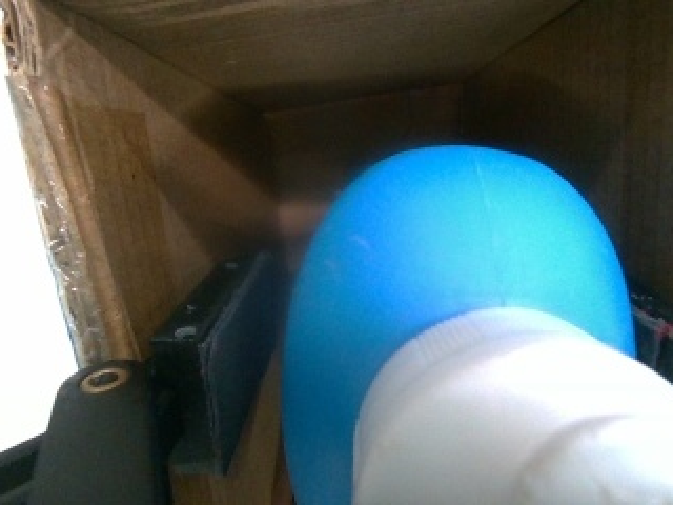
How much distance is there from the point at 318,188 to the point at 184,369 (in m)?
0.164

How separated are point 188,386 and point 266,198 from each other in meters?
0.141

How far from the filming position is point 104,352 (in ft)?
0.239

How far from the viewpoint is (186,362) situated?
2.77 inches

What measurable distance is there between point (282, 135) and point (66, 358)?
6.76 inches

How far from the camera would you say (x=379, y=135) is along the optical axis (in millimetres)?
219

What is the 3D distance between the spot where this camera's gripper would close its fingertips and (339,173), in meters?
0.122

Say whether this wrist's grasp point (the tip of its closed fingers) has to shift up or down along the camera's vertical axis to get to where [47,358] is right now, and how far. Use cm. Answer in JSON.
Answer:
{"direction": "down", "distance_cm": 5.1}

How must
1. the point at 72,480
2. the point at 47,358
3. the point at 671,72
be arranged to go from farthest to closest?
1. the point at 47,358
2. the point at 671,72
3. the point at 72,480

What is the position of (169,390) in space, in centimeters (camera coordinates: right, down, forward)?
(-2.5, 2.1, 7.1)

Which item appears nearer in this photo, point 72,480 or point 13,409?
point 72,480

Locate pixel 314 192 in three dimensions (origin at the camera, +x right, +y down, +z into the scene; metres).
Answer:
(-0.011, -0.030, 0.227)

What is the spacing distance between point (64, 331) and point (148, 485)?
0.239m

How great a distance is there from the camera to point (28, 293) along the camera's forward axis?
25.4cm

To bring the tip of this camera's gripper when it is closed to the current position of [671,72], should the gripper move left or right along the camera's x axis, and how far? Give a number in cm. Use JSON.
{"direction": "right", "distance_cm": 4.3}

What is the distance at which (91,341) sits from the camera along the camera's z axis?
72 mm

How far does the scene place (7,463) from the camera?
65mm

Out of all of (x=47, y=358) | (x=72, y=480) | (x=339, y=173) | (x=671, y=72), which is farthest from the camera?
(x=47, y=358)

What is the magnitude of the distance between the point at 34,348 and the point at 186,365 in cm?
24.1

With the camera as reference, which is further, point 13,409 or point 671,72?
point 13,409

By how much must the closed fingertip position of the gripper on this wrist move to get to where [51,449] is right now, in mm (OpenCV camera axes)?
(-51, 16, -56)

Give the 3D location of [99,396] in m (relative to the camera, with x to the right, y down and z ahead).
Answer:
(-0.032, 0.020, 0.064)

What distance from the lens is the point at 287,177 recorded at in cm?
22.6

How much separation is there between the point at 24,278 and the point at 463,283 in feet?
0.867

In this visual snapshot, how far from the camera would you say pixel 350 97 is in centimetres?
21.0

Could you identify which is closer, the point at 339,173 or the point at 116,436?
the point at 116,436

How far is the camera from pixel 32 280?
0.828ft
